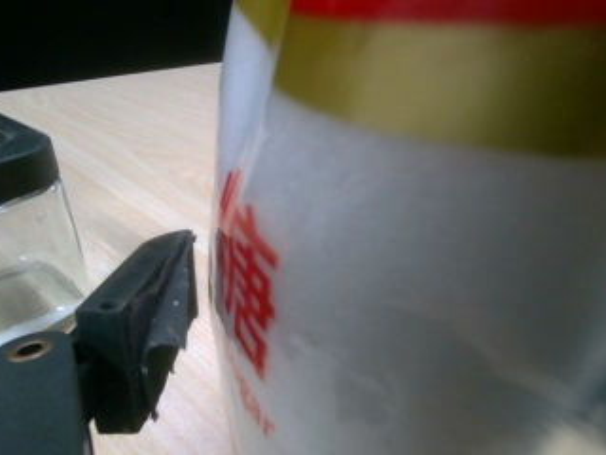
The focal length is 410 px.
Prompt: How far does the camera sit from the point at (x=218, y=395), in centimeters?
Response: 16.0 centimeters

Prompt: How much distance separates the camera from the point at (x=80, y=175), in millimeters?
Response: 323 millimeters

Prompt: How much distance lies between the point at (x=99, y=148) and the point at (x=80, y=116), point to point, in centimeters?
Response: 10.5 centimeters

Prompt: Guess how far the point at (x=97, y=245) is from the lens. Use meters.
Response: 0.243 meters

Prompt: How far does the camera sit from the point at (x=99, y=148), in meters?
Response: 0.368 meters

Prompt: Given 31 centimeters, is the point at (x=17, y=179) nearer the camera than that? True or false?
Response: true

